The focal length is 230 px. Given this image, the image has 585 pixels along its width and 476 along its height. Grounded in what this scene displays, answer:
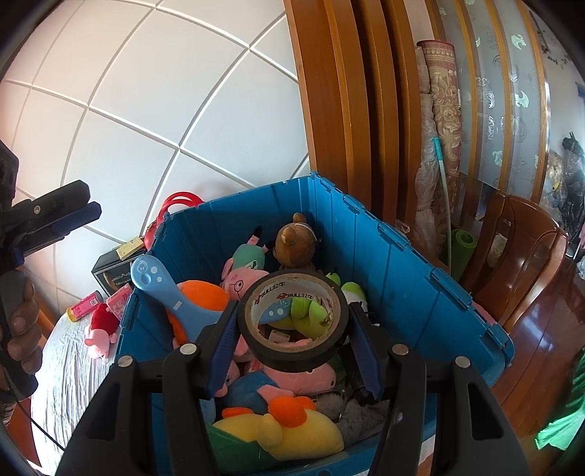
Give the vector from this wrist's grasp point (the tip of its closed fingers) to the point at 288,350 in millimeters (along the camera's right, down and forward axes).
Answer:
(-3, 8, -38)

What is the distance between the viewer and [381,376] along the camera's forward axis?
0.063 metres

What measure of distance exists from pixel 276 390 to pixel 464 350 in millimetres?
253

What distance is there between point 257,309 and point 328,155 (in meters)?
0.704

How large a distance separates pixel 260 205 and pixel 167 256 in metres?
0.266

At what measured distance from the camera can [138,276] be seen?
0.275m

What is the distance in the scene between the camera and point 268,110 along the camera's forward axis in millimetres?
668

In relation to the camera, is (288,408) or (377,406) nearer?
(288,408)

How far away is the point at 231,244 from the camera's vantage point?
59.3 cm

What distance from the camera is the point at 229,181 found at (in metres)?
0.758

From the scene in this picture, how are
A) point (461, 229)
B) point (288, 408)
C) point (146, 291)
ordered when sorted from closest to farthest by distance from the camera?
point (288, 408)
point (146, 291)
point (461, 229)

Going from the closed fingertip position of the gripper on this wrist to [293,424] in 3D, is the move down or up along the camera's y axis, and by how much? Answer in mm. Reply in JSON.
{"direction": "down", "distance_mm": 152}

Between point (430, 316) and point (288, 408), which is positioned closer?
point (288, 408)

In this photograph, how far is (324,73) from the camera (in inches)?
21.65

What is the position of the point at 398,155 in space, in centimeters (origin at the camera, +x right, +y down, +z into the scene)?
(41.7, -36.3, 75.6)

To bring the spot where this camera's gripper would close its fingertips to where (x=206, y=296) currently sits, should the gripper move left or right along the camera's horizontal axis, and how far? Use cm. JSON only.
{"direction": "left", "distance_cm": 13.3}

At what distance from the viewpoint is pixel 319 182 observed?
0.511 metres

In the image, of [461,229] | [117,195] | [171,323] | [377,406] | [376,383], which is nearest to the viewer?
[376,383]

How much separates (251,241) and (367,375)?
1.746ft

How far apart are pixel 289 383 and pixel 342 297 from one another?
0.253 metres

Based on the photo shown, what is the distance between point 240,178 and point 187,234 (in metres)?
0.322

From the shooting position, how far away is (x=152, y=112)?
527 millimetres

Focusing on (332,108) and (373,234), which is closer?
(373,234)

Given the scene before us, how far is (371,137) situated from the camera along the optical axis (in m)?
0.716

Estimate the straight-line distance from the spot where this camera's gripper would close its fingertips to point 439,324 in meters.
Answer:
0.199

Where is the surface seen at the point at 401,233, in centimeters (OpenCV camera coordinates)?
(50.7, -6.9, 95.4)

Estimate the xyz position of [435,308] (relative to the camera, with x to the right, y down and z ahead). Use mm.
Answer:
(168, 71, 217)
